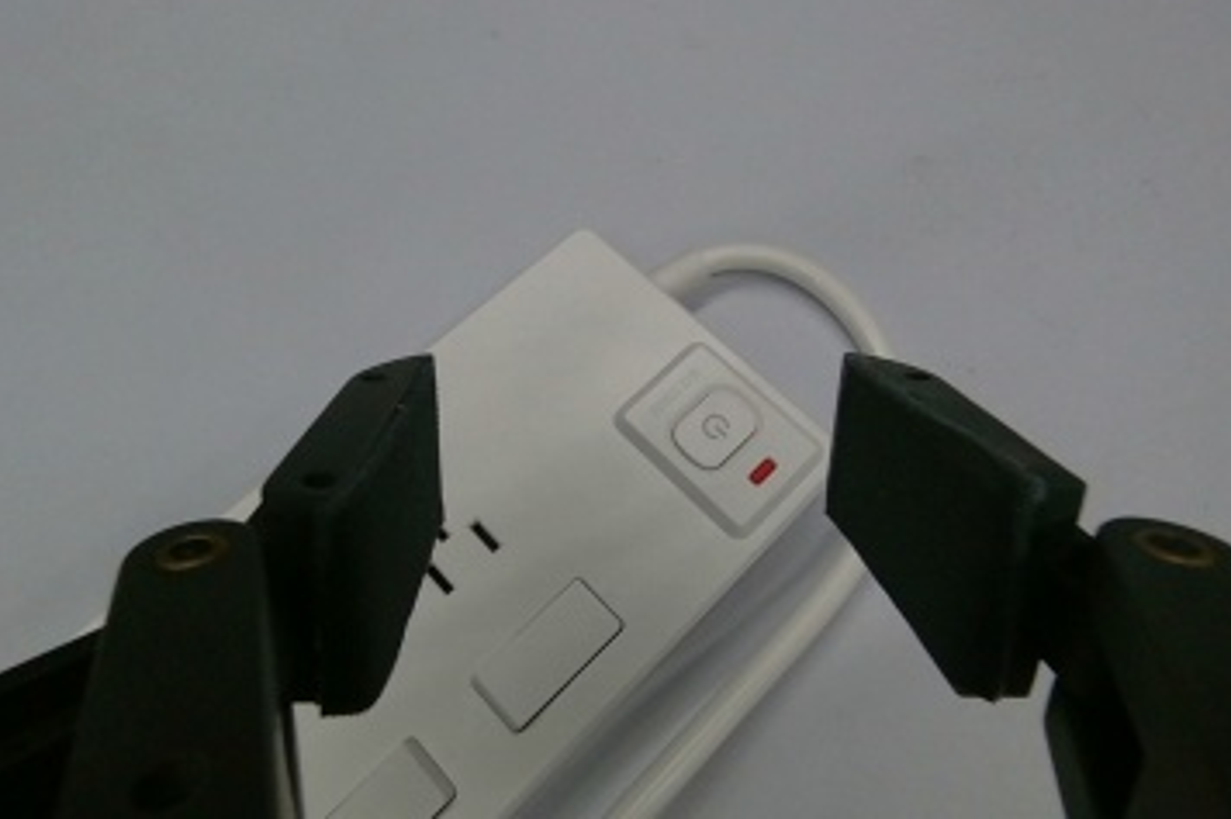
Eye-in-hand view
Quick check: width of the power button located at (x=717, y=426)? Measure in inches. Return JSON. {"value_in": 0.5}
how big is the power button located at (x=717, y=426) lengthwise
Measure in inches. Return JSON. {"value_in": 0.7}
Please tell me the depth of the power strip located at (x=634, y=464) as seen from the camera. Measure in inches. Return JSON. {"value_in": 6.4}
